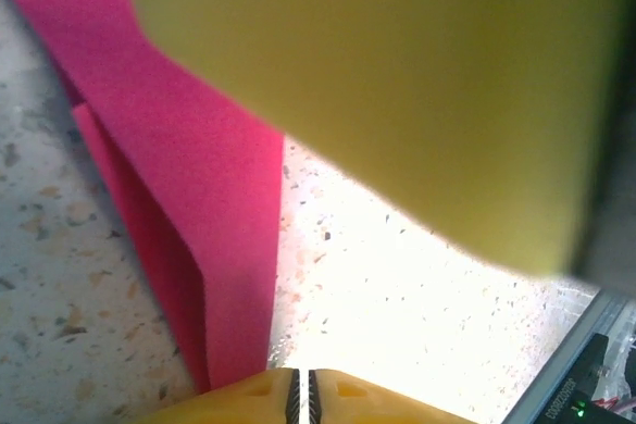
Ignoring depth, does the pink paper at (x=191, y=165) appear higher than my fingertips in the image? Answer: Yes.
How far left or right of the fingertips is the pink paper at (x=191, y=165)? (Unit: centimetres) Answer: Just about 1.8 cm left.
